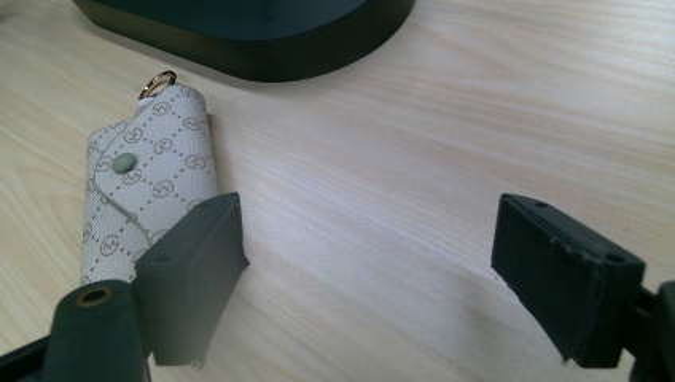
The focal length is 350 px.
Q: Which object has the greater depth, the point at (604, 269) or the beige patterned key pouch at (148, 182)?
A: The beige patterned key pouch at (148, 182)
